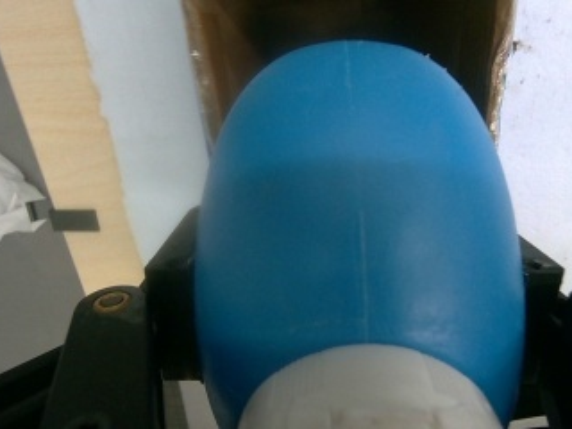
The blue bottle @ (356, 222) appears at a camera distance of 6 centimeters.
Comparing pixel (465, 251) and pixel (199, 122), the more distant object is pixel (199, 122).
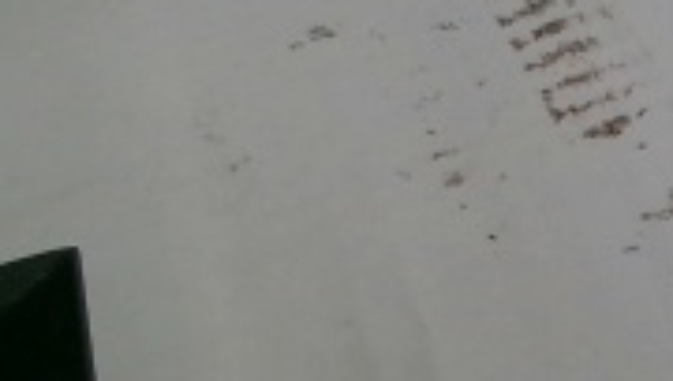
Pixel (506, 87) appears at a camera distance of 27 centimeters.
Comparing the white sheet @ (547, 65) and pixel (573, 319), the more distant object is the white sheet @ (547, 65).
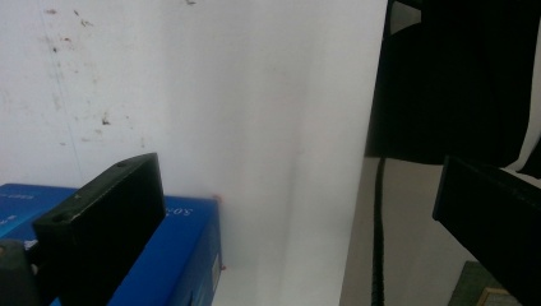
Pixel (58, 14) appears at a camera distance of 24 centimeters.
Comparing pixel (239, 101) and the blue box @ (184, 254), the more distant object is pixel (239, 101).
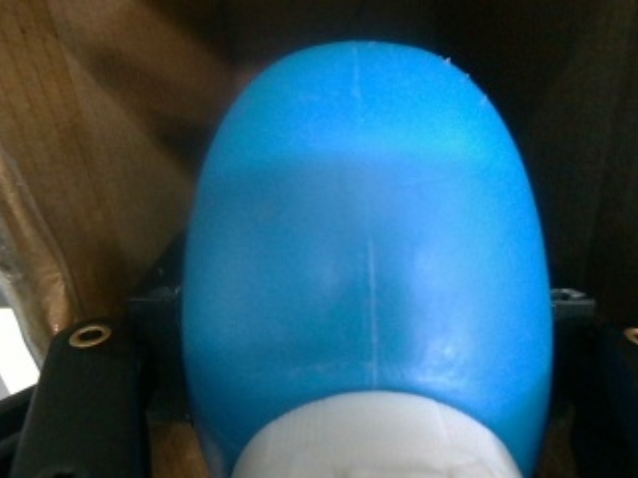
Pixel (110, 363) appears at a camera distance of 6 centimeters.
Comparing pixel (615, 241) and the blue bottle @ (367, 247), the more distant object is pixel (615, 241).
